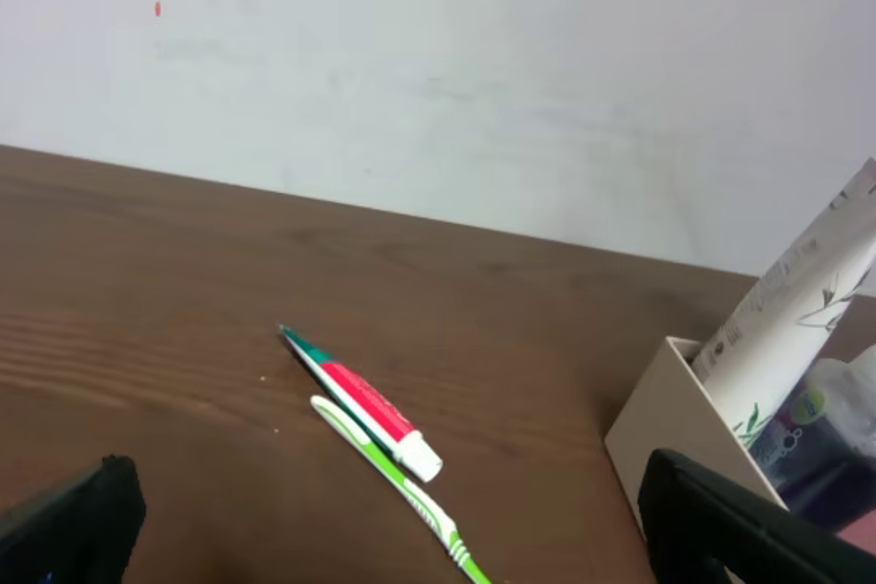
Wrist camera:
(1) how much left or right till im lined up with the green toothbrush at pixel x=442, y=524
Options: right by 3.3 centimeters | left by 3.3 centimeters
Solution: right by 3.3 centimeters
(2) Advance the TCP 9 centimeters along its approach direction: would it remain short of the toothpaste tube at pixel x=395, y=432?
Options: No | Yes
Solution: Yes
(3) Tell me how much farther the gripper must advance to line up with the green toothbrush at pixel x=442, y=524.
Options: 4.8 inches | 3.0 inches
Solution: 4.8 inches
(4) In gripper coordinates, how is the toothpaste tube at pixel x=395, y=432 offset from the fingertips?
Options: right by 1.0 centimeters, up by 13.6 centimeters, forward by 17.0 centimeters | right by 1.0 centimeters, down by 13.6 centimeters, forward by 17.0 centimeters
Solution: right by 1.0 centimeters, down by 13.6 centimeters, forward by 17.0 centimeters
